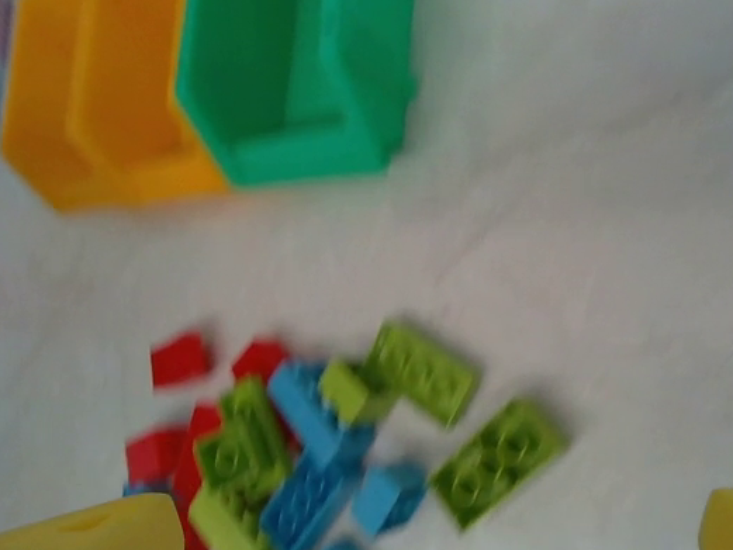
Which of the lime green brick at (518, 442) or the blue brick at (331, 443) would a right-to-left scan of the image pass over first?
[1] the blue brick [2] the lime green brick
2
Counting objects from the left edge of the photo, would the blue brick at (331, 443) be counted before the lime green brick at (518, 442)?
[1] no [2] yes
2
